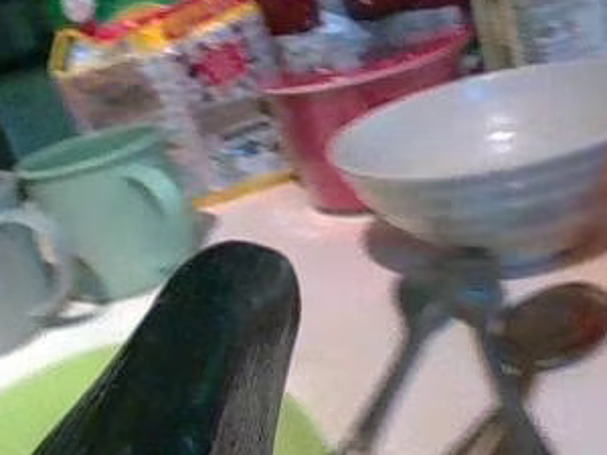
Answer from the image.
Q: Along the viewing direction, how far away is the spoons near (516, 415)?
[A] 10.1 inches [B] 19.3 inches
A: [A] 10.1 inches
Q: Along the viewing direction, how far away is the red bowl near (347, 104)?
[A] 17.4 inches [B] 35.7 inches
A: [A] 17.4 inches
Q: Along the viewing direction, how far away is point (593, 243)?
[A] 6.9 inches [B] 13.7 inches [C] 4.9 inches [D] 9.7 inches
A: [B] 13.7 inches
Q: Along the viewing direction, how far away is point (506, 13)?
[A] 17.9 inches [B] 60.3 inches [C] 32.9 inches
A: [A] 17.9 inches
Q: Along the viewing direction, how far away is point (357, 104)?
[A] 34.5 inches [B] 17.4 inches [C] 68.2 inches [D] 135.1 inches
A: [B] 17.4 inches
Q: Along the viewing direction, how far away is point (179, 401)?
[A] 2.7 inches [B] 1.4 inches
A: [A] 2.7 inches
